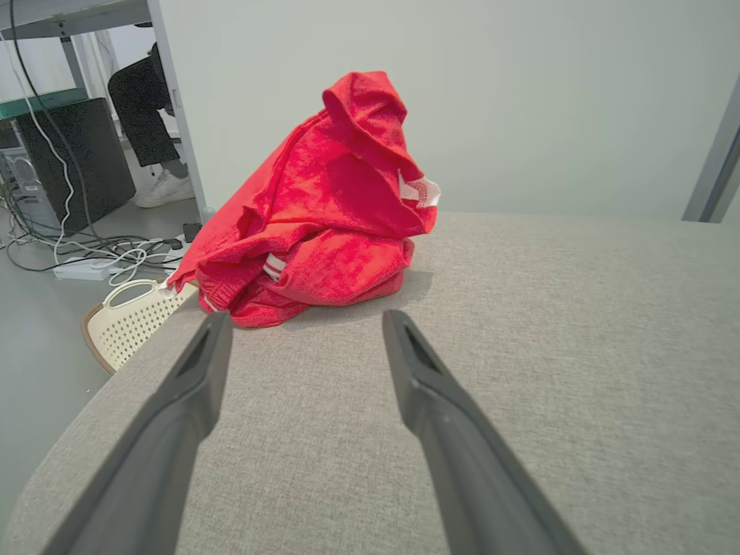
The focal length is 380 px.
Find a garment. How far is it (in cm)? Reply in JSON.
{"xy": [138, 87], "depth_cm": 135.7}
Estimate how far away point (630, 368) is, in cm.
22.3
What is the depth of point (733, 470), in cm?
16.8
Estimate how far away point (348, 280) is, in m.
0.28
